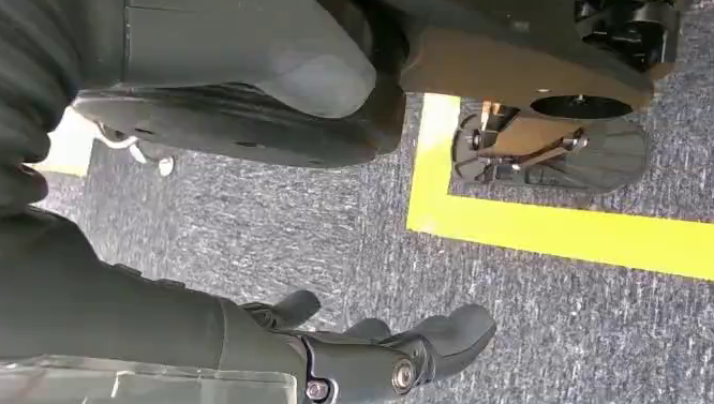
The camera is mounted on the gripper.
- Is the distance from the camera to the spot at 702,45 smaller than the distance from the camera to the spot at 481,248? (yes/no)
- yes
- Is the distance from the camera to the spot at 172,176 smaller than the distance from the camera to the spot at 558,186? (yes/no)
- no
- Is the distance from the camera to the spot at 667,353 smaller than the distance from the camera to the spot at 164,164? (yes/no)
- yes
- Find the depth of the spot at 684,239. (Unit: mm)
- The picture puts the spot at 684,239 at a depth of 335 mm.
